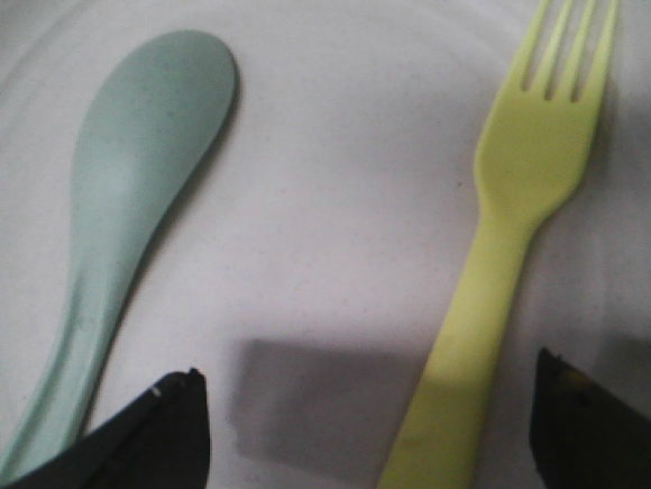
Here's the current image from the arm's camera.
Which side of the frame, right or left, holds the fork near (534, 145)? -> right
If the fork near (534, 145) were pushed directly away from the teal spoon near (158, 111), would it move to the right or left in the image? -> right
